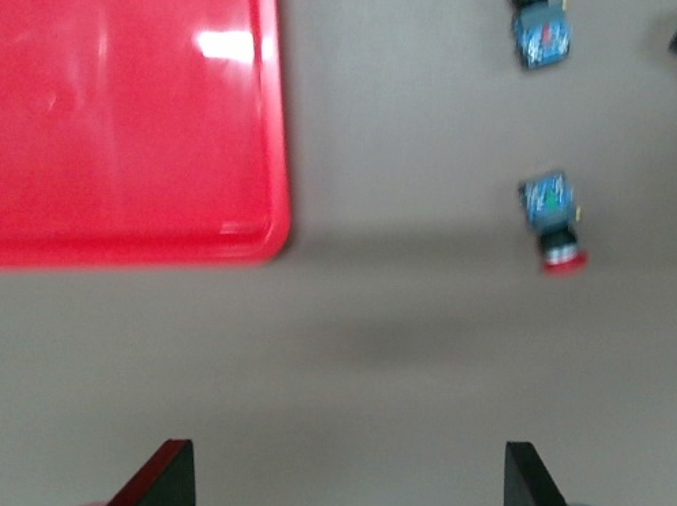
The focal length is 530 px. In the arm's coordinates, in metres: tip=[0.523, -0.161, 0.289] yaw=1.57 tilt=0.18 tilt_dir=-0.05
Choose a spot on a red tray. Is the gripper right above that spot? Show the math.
Red tray: at (109, 85)
Where the gripper would land: (374, 236)
Gap right in the image ≈ -0.207 m
Gap up in the image ≈ 0.125 m
Image right, in the arm's axes = (cos(yaw), sin(yaw)) = (cos(1.57), sin(1.57)) = (0.001, 1.000)
Image up, in the arm's axes = (-sin(yaw), cos(yaw)) = (-1.000, 0.001)
Move = gap right · image right + gap up · image up = -0.207 · (0.001, 1.000) + 0.125 · (-1.000, 0.001) = (-0.125, -0.207) m
Target = tip + move = (0.523, -0.161) + (-0.125, -0.207) = (0.398, -0.368) m
Length of the move = √((-0.125)² + (-0.207)²) = 0.242 m
Lined up (within 0.02 m)? 0.242 ≥ 0.02, so no
